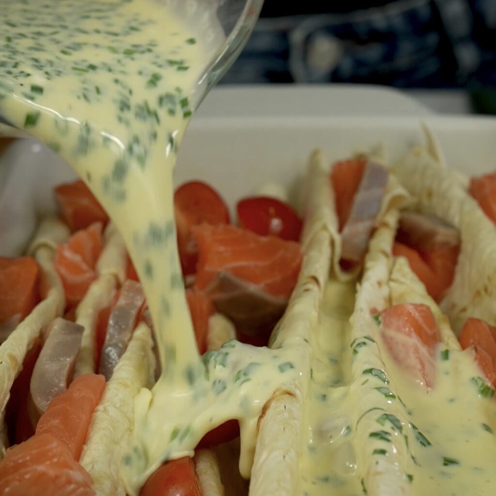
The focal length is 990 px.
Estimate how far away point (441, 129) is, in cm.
42.0
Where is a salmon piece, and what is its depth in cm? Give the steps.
Location: (246, 258)
Edge pixels: (198, 246), (299, 270)
Size in pixels = √((299 - 198)² + (270 - 246)²) = 104 px
Actual size ≈ 3.7 cm
Distance from the camera = focal length × actual size / size in pixels = 990 × 3.7 / 104 = 35.2 cm
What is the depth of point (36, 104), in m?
0.27
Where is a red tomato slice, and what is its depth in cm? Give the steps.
Location: (195, 213)
Edge pixels: (183, 273), (204, 183)
Size in pixels = √((204 - 183)² + (273 - 183)²) = 92 px
Actual size ≈ 3.7 cm
Distance from the camera = focal length × actual size / size in pixels = 990 × 3.7 / 92 = 39.8 cm
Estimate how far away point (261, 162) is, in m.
0.43
